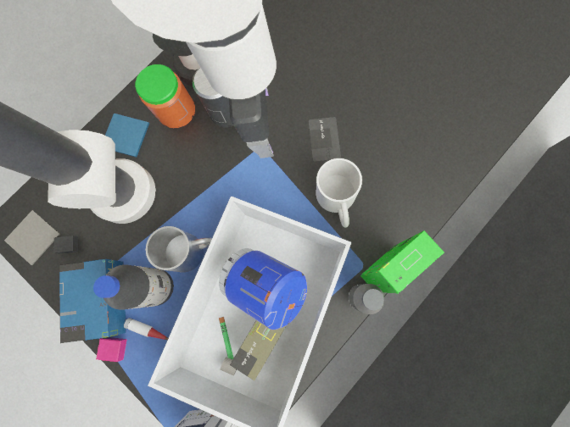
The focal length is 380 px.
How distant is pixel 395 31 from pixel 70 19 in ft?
5.412

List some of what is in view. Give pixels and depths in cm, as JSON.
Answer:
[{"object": "bottle", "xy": [366, 298], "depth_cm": 54.7}, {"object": "jar", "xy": [164, 96], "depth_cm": 65.7}, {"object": "marker", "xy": [142, 329], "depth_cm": 67.4}, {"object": "box", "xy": [85, 304], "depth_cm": 64.3}]

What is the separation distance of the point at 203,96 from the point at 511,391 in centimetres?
69.7

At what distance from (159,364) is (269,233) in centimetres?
27.9

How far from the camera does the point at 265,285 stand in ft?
1.662

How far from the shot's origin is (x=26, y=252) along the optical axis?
0.730m

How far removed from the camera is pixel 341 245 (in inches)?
23.80

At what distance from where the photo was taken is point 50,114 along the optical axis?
1.696 meters

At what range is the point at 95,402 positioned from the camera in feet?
4.763

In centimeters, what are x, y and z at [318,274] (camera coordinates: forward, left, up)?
(68.7, -6.1, -11.1)

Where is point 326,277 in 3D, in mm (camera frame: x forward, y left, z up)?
(685, -74, -115)

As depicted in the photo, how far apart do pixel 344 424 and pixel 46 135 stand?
1.122m

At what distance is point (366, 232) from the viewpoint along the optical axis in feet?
2.294

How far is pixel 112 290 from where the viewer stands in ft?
1.739

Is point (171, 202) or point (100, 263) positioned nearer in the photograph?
point (100, 263)

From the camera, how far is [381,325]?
1.436 m

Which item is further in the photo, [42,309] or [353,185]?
[42,309]
